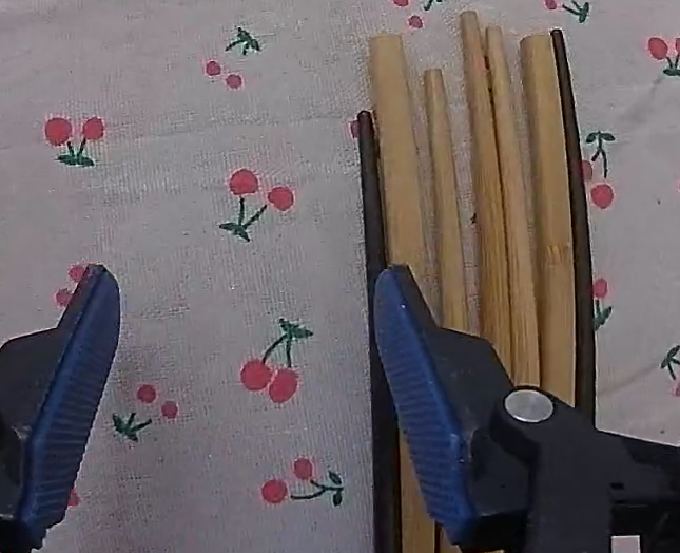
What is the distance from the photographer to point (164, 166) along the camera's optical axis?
0.447 feet

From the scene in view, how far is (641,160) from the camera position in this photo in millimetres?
149

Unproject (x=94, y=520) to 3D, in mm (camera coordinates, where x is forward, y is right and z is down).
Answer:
(134, -53, 58)

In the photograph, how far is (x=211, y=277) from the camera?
0.451 ft

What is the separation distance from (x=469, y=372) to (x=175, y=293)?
0.228 ft

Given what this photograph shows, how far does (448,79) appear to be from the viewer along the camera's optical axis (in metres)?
0.143

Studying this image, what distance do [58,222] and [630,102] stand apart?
14.0cm

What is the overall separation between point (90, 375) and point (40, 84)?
0.073m

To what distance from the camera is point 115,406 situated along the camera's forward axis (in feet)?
0.442

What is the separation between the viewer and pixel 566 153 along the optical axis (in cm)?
14.3

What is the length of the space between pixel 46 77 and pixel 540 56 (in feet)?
0.380

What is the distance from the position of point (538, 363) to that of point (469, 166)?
0.156ft

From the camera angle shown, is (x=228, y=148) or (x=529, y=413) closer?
(x=529, y=413)

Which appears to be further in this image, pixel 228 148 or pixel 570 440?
pixel 228 148

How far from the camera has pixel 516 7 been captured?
5.75 inches

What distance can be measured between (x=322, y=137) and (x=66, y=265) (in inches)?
2.48

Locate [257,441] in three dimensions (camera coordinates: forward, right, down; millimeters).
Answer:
(138, -17, 36)

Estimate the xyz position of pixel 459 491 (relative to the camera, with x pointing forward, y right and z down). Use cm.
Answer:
(7.6, 1.5, 2.7)

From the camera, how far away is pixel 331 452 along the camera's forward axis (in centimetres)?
14.0

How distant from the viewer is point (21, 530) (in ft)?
0.222

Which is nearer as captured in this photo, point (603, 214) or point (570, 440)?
point (570, 440)
